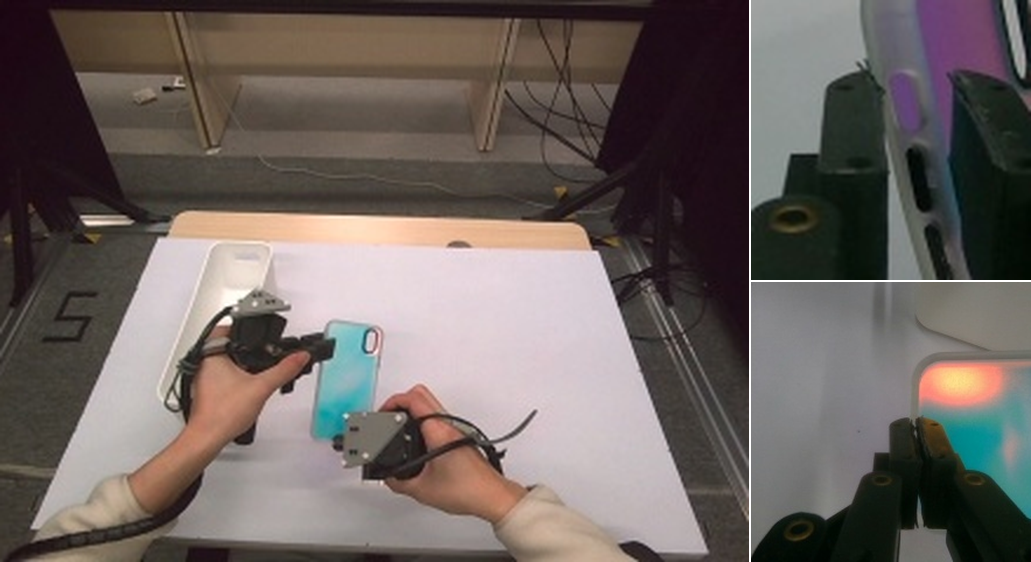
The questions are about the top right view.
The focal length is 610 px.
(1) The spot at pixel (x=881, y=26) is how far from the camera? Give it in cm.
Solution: 12.1 cm
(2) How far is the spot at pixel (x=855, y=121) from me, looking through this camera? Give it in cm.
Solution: 9.4 cm
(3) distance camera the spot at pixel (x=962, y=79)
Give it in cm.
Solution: 11.1 cm
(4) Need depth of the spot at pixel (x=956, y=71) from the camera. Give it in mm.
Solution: 117 mm
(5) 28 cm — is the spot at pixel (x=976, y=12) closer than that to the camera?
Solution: yep
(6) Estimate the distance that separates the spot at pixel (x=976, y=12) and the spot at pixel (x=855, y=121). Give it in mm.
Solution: 52 mm
